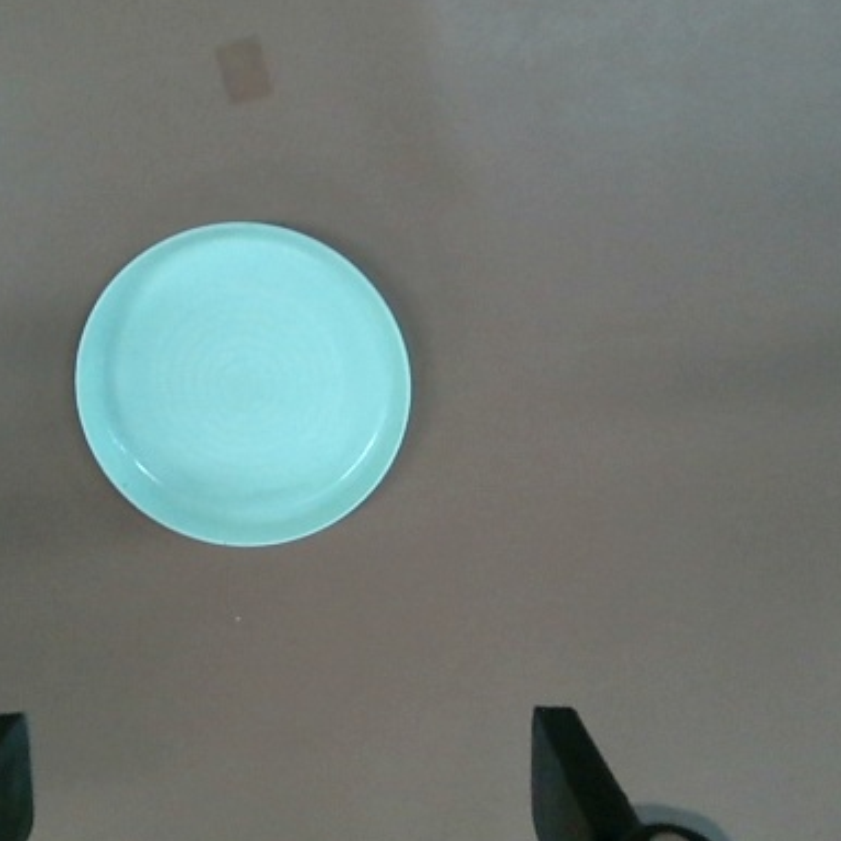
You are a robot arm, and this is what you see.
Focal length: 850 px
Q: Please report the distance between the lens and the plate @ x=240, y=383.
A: About 48.3 centimetres.
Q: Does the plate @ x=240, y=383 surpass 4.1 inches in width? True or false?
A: True.
